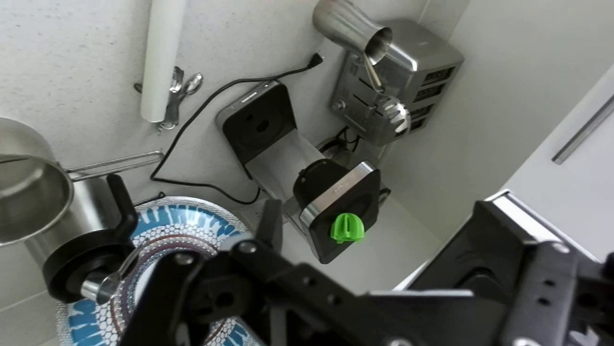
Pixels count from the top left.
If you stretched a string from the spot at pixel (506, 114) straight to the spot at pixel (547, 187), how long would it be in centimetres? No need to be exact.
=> 37
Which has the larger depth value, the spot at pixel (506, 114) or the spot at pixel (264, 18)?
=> spot at pixel (506, 114)
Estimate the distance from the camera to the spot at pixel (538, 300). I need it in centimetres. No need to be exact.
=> 9
